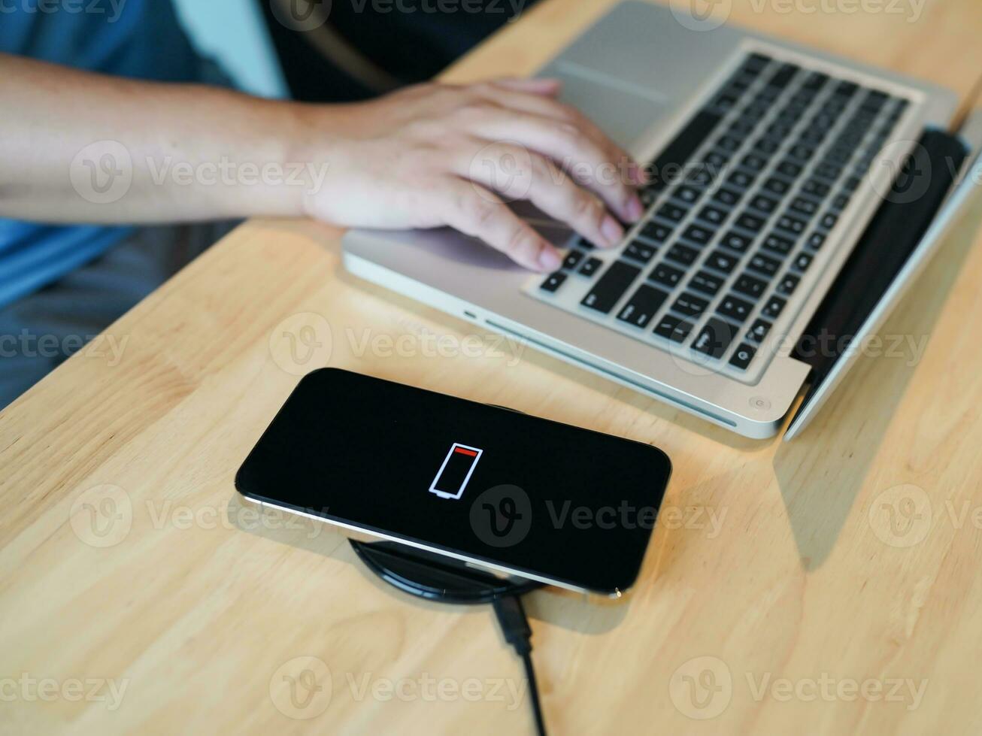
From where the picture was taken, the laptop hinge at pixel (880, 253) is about 50.5cm away.
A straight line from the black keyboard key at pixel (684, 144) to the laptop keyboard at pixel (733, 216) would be 5.9cm long.
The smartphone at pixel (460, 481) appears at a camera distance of 42.2cm.
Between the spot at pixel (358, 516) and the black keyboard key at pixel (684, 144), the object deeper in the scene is the black keyboard key at pixel (684, 144).
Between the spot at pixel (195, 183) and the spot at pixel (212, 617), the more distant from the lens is the spot at pixel (195, 183).
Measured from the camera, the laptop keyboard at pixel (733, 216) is 51.5cm away.
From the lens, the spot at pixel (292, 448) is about 43.0cm away.
